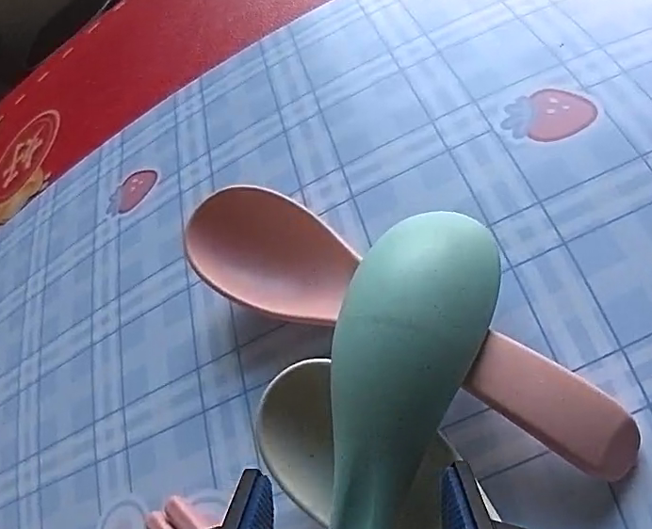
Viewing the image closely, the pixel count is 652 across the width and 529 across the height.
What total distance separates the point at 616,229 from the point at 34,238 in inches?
10.91

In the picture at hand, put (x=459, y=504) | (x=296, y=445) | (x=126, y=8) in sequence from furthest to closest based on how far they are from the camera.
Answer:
(x=126, y=8) > (x=296, y=445) > (x=459, y=504)

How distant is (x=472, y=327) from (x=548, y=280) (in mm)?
37

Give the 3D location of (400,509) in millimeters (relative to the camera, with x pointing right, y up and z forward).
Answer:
(17, -55, 122)

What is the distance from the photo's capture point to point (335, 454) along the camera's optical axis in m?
0.127

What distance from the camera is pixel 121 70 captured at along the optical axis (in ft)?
1.130

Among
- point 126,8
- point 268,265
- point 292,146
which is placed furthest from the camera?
point 126,8

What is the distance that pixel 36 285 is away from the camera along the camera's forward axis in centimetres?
26.4

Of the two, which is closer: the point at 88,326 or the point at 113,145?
the point at 88,326

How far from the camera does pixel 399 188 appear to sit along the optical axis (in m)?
0.186

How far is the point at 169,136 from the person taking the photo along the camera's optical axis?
0.269m

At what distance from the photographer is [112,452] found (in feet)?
0.612

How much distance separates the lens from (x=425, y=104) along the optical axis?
20.0cm

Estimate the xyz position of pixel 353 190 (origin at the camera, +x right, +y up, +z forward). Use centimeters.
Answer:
(0.9, 2.5, 19.4)

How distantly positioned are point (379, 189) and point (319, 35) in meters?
0.107

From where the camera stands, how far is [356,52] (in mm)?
235

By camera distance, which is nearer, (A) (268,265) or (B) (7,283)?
(A) (268,265)

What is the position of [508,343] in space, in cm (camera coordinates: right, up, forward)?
(4.0, -1.7, 12.4)

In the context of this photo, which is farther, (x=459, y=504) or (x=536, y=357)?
(x=536, y=357)

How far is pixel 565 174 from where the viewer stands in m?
0.160

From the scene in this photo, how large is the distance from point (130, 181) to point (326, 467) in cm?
18.2

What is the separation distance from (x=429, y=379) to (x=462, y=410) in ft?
0.085

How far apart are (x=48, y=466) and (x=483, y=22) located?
243 millimetres
